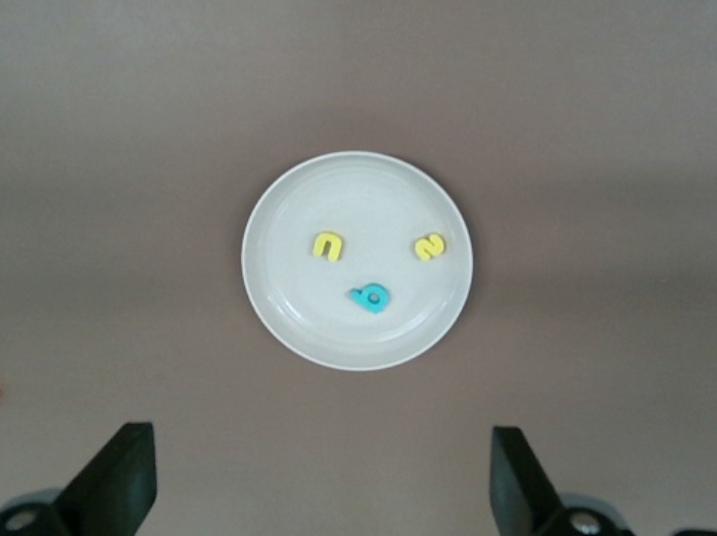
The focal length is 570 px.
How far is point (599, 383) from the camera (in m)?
0.53
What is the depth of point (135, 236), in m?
0.53
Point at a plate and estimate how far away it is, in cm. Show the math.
Location: (277, 304)
Opposite edges: (241, 261), (473, 261)
Span in pixels = 473 - 241 = 232 px
Real span ≈ 20.2 cm
Distance = focal length · real span / span in pixels = 570 · 20.2 / 232 = 49.6 cm
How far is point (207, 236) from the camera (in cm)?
52.4
